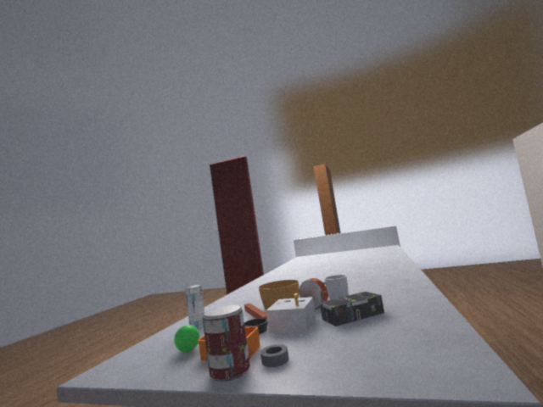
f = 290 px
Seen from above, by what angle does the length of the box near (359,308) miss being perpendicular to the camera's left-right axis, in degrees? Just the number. 72
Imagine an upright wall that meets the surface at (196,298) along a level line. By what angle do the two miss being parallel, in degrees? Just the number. 0
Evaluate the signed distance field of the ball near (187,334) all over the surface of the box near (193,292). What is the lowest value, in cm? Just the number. 12.0
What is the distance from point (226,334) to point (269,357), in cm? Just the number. 9.2
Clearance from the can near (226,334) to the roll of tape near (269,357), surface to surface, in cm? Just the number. 2.2
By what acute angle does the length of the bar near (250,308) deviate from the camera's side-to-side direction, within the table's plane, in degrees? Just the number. 69
